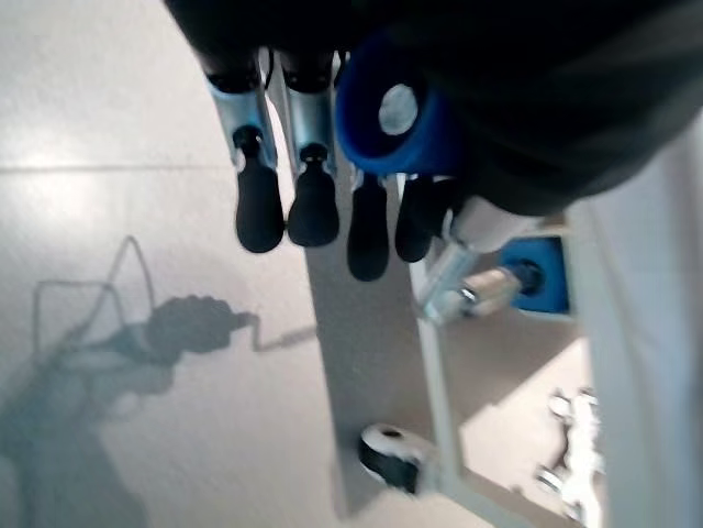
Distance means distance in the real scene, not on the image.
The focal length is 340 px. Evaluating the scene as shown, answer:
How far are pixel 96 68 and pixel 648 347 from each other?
669 millimetres

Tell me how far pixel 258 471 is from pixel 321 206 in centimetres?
53.7

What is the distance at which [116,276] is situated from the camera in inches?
17.97

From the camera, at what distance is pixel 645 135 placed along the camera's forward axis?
0.058m

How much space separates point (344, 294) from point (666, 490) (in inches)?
20.01

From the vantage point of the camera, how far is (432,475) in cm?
55.3

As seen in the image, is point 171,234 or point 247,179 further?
point 171,234

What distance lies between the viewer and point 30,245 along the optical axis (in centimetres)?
41.1

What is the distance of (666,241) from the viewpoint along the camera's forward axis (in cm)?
17.4

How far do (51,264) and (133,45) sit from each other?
1.083 feet

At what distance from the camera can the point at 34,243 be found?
0.413 metres

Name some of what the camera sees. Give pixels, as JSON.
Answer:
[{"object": "blue handle", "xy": [385, 109]}]

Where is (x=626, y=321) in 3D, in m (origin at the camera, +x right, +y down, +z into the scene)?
(0.154, 0.021, 0.194)

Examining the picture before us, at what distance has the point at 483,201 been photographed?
3.31 inches

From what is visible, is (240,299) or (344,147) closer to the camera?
(344,147)

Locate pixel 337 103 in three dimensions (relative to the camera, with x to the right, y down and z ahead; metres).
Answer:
(-0.005, -0.047, 0.089)

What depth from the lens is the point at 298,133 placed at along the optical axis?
0.392 feet

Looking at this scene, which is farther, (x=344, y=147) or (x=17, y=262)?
(x=17, y=262)
